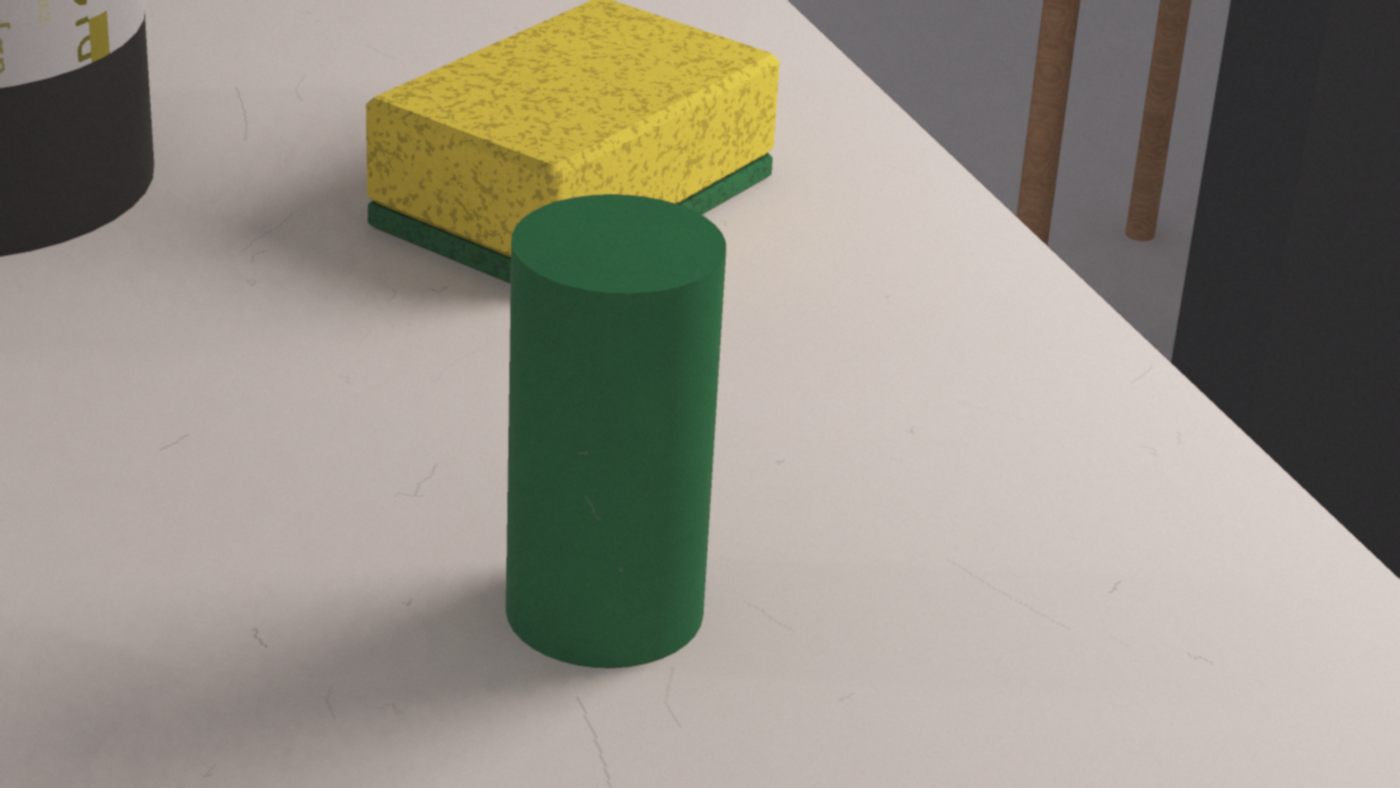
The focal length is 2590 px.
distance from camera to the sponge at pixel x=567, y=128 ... 567 mm
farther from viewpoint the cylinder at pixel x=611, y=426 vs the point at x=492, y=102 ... the point at x=492, y=102
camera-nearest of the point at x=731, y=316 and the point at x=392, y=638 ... the point at x=392, y=638
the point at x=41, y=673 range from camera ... 443 mm
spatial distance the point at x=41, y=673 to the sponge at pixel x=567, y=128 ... 184 mm
